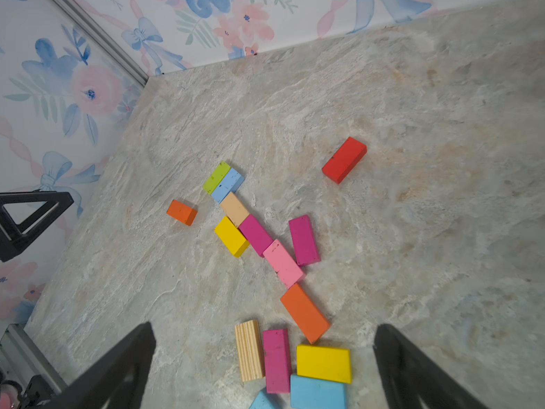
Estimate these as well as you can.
**Next: the red block seen at (344,160) or the spot at pixel (66,102), which is closer to the camera?**
red block seen at (344,160)

**Next: the spot at pixel (413,381) or the spot at pixel (407,224), which is closer to the camera?**
spot at pixel (413,381)

**Next: the spot at pixel (282,378) or the spot at pixel (233,188), which is closer to the camera?**
spot at pixel (282,378)

**How far does the spot at pixel (16,387) lie from the point of view of this shot? In cm, please. A rough figure will do.**
44

